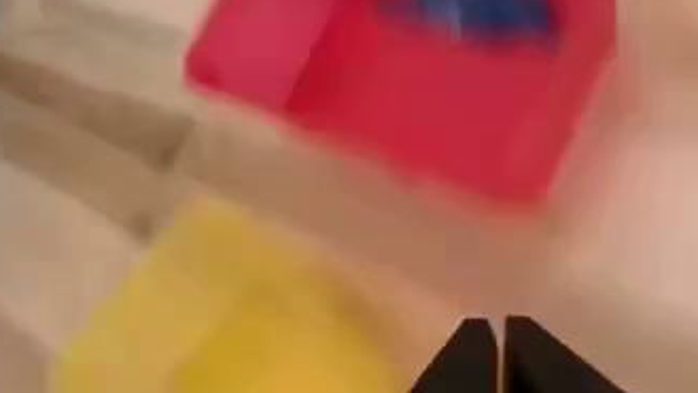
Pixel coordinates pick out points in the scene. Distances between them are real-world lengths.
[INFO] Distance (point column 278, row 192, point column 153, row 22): 192mm
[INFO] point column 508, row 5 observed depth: 346mm
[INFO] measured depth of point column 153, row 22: 516mm
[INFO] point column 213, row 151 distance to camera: 443mm
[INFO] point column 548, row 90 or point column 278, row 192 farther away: Point column 278, row 192
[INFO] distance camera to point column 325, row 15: 393mm
